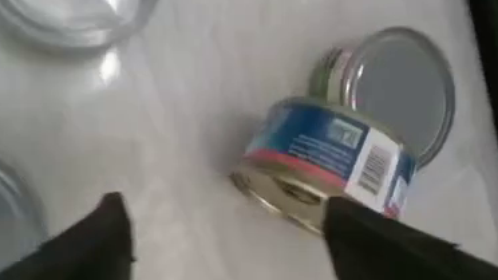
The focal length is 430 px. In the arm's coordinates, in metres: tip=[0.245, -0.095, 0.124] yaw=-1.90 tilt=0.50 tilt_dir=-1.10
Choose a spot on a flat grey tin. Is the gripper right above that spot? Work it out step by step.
Flat grey tin: at (403, 89)
Spot straight below the gripper: (135, 173)
Error right in the image ≈ 0.138 m
Error up in the image ≈ 0.046 m
Image right, in the arm's axes = (cos(yaw), sin(yaw)) = (cos(-1.90), sin(-1.90)) = (-0.323, -0.946)
Image up, in the arm's axes = (-sin(yaw), cos(yaw)) = (0.946, -0.323)
Move = error right · image right + error up · image up = 0.138 · (-0.323, -0.946) + 0.046 · (0.946, -0.323) = (-0.001, -0.145) m
New position = tip + move = (0.245, -0.095) + (-0.001, -0.145) = (0.244, -0.240) m
Length of the move = √((-0.001)² + (-0.145)²) = 0.145 m
Lined up (within 0.02 m)? 0.145 ≥ 0.02, so no
